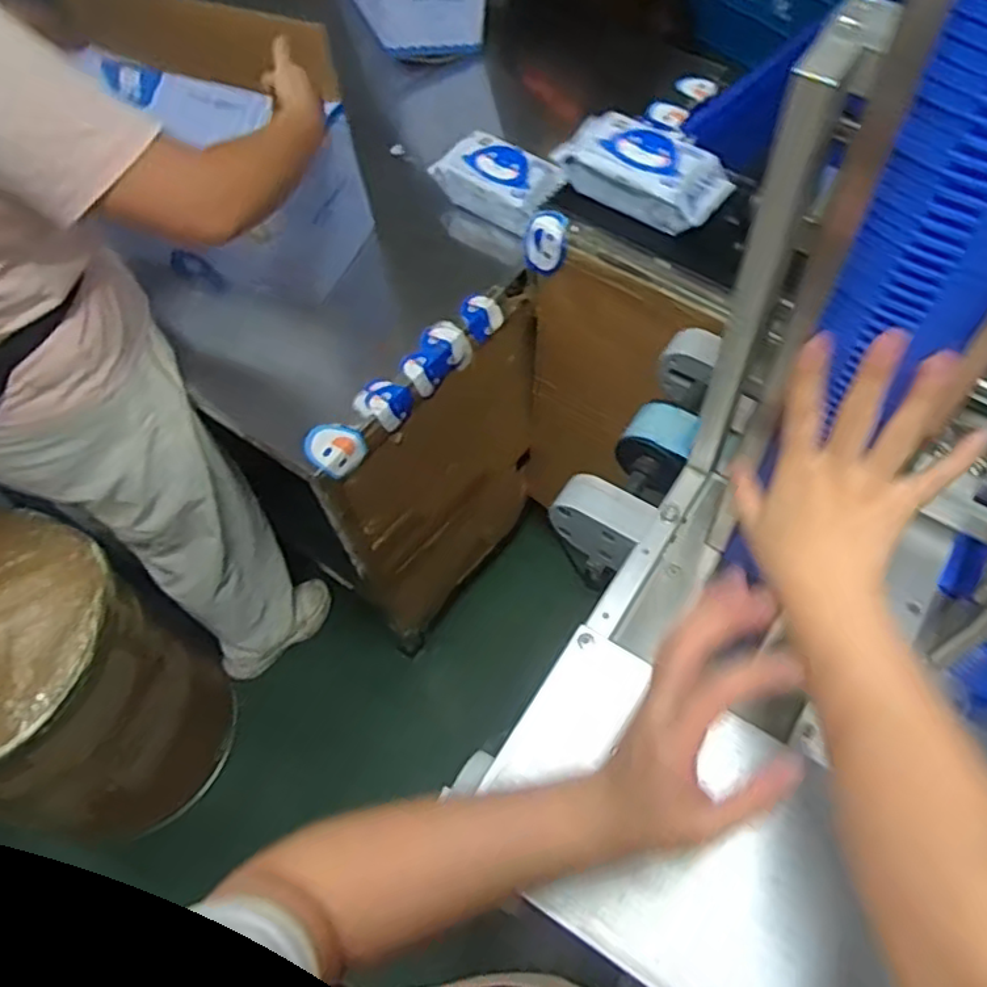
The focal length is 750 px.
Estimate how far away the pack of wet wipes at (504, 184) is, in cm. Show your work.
Edges: (445, 153), (544, 203)
Real size ≈ 17.3 cm
Size in the image = √((544 - 445)² + (203 - 153)²) = 111 px
Distance = focal length · real size / size in the image = 750 · 17.3 / 111 = 116.9 cm
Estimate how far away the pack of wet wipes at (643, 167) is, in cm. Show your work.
Edges: (571, 137), (720, 207)
Real size ≈ 22.4 cm
Size in the image = √((720 - 571)² + (207 - 137)²) = 165 px
Distance = focal length · real size / size in the image = 750 · 22.4 / 165 = 101.8 cm
